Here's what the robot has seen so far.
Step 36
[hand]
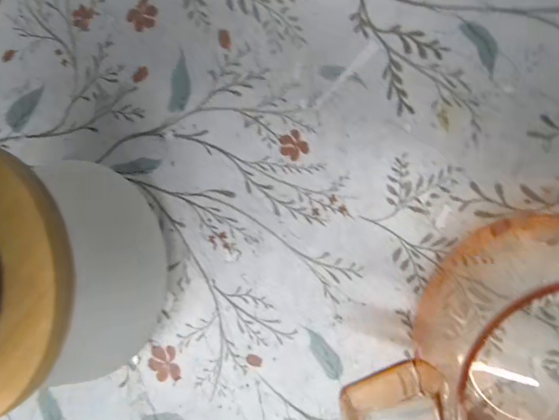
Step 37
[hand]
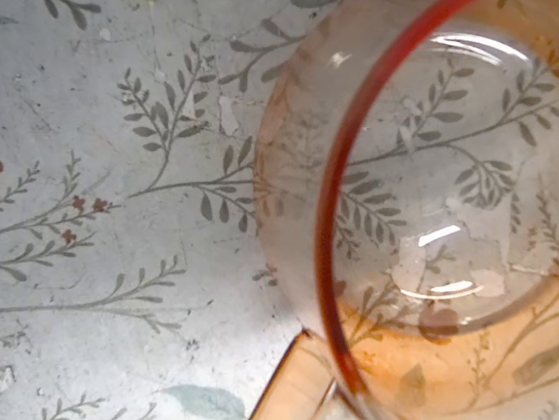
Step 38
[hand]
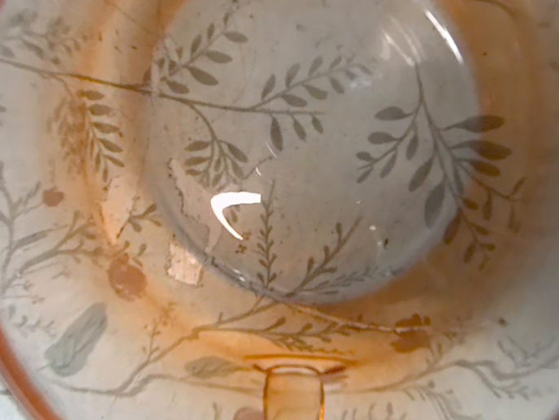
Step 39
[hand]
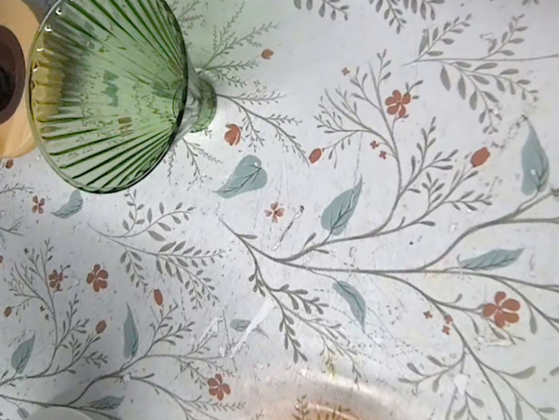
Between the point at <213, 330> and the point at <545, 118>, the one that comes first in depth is the point at <545, 118>.
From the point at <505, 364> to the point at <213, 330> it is 16.0 centimetres.
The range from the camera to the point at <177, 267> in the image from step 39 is 33.5 centimetres.
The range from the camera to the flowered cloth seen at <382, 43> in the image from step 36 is 25.3 centimetres.
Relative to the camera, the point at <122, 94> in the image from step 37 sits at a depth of 16.0 centimetres.
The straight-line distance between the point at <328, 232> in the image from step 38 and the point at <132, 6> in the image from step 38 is 7.4 centimetres.
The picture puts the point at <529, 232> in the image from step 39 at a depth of 25.3 centimetres.
